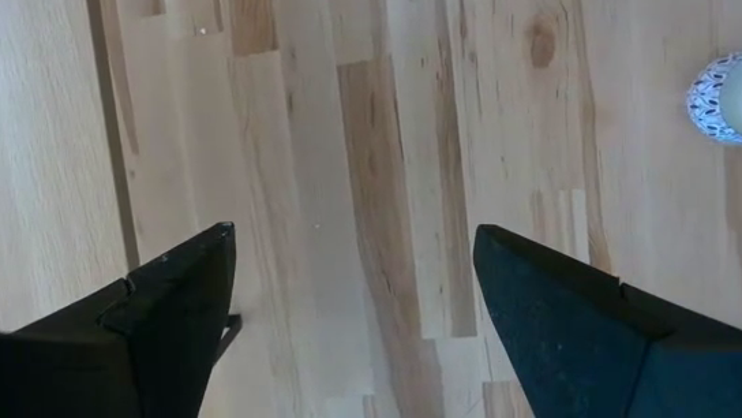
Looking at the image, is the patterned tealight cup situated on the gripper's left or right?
right
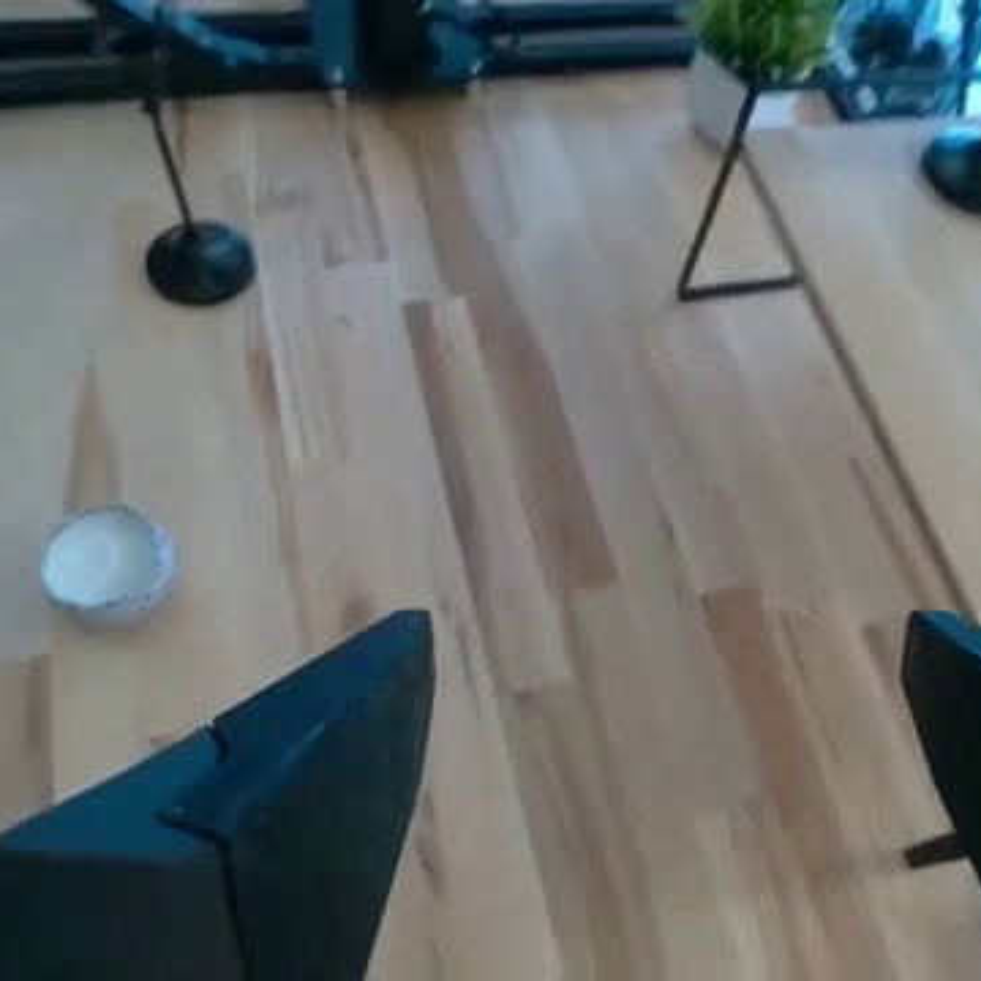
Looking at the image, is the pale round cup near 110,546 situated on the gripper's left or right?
left
